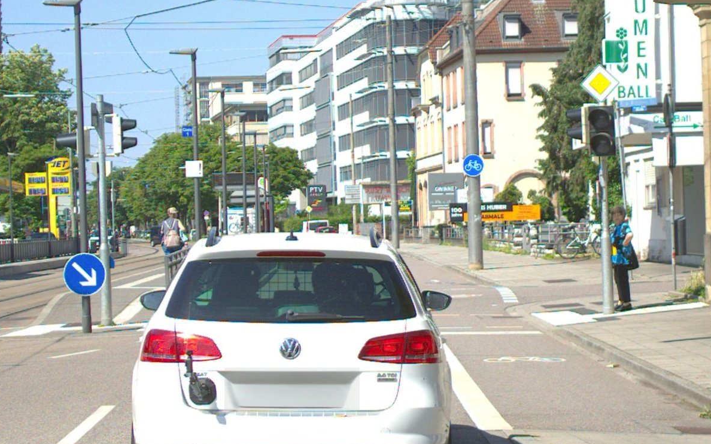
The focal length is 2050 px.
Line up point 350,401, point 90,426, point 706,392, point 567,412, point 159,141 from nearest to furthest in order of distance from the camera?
point 350,401, point 90,426, point 567,412, point 706,392, point 159,141

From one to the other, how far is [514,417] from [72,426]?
133 inches

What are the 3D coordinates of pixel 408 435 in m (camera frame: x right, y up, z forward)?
(0.26, -1.04, 10.07)

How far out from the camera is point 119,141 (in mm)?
31005

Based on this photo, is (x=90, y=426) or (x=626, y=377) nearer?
(x=90, y=426)

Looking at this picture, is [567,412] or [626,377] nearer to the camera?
[567,412]

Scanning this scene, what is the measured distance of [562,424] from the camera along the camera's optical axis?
15.6 meters

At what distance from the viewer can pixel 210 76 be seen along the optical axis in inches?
1552

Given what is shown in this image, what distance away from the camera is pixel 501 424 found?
50.1ft

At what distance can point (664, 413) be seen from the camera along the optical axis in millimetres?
16420

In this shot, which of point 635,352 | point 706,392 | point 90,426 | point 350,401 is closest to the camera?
point 350,401

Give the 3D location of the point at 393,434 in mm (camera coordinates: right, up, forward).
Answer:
(188, -1038, 10043)

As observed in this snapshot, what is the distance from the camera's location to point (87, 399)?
17518 millimetres

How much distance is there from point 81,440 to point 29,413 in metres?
2.23

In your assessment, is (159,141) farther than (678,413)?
Yes

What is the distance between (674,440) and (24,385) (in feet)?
24.6

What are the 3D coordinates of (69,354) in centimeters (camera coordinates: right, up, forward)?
(-336, -154, 2400)

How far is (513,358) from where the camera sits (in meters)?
22.3

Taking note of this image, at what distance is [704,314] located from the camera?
28160mm

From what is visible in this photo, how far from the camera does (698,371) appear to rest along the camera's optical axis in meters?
19.0

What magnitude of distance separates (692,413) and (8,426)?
17.7 feet

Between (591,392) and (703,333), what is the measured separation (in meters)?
6.36

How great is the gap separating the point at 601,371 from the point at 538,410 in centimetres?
436
